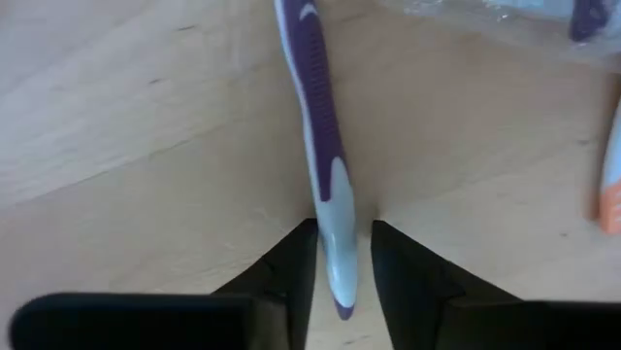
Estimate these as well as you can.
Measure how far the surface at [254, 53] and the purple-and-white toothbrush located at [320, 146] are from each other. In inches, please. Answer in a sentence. The estimated distance from the purple-and-white toothbrush located at [320, 146] to the surface at [254, 53] is 1.1 inches.
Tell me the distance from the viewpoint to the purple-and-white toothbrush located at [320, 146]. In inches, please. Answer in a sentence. From where the picture was taken, the purple-and-white toothbrush located at [320, 146] is about 3.2 inches away.
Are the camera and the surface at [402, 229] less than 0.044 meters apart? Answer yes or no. no
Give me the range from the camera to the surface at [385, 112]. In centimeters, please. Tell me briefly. The surface at [385, 112] is at a depth of 7.8 centimeters.
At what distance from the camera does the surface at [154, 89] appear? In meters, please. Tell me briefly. The surface at [154, 89] sits 0.073 meters from the camera.
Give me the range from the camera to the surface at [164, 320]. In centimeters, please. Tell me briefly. The surface at [164, 320] sits 3.5 centimeters from the camera.
